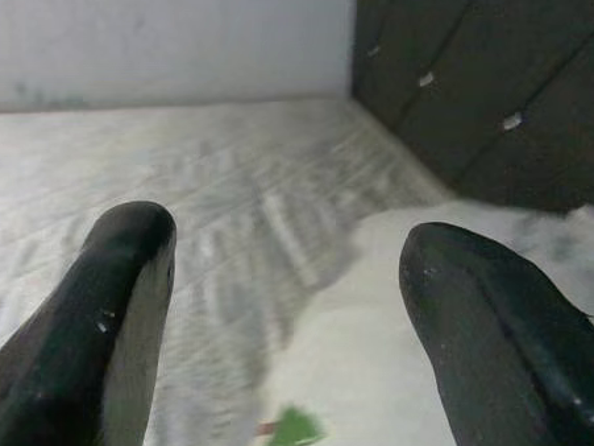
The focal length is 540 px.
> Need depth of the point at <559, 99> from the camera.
Around 70.1 cm
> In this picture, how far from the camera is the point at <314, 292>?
Around 73.7 cm
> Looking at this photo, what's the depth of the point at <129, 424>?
Around 7.4 cm
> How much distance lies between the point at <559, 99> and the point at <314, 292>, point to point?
Around 39.9 cm
